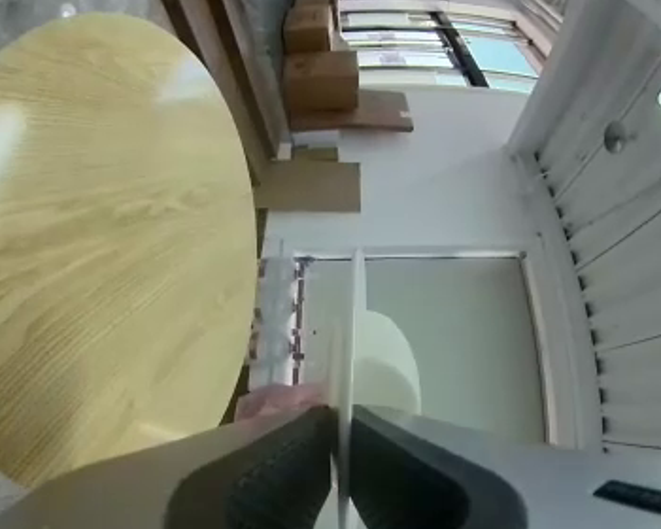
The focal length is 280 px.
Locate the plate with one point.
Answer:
(355,333)

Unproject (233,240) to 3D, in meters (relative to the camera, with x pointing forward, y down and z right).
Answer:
(0.522, -0.044, -0.183)

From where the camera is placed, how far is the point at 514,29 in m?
4.259

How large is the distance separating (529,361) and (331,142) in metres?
2.727

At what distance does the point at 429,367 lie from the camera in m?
2.074

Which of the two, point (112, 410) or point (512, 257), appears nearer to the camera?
point (112, 410)

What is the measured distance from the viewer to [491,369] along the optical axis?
2019 mm

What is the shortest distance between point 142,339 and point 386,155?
277.7 centimetres

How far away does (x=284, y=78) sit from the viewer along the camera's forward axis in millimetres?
2245

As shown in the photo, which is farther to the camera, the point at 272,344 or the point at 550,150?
the point at 550,150

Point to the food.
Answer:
(386, 359)

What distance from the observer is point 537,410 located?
1846mm

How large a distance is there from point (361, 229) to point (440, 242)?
2.242 ft

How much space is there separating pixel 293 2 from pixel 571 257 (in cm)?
372.7

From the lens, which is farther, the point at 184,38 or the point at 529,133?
the point at 529,133

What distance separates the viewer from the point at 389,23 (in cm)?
437.8

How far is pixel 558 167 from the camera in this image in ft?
6.910

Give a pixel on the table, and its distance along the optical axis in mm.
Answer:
(80, 240), 192 mm

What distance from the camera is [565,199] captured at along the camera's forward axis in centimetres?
205.5

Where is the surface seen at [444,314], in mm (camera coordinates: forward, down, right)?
(2220, 412, 936)
